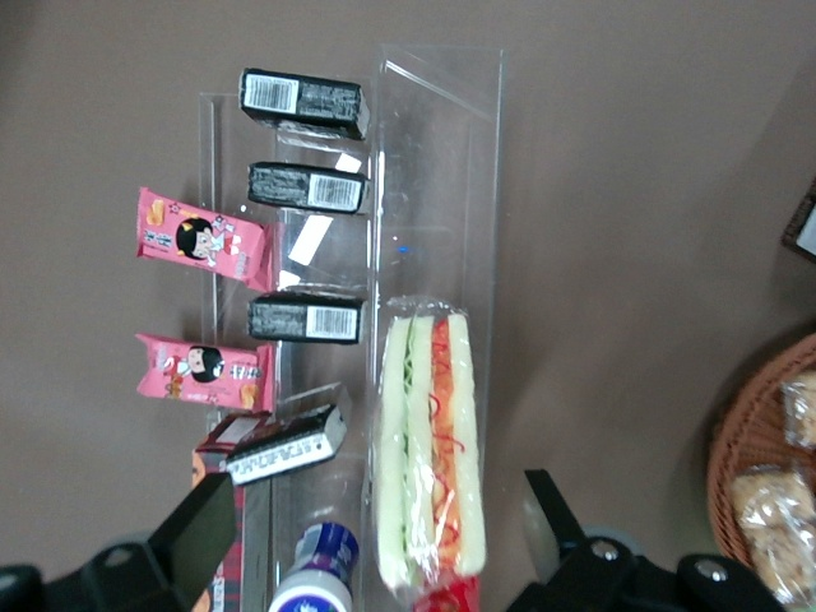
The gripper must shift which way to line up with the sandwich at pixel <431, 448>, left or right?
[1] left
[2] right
[2] right
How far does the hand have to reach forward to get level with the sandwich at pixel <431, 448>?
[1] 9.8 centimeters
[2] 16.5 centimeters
[1] 9.8 centimeters
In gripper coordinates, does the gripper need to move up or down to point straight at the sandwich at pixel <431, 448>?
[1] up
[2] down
[2] down
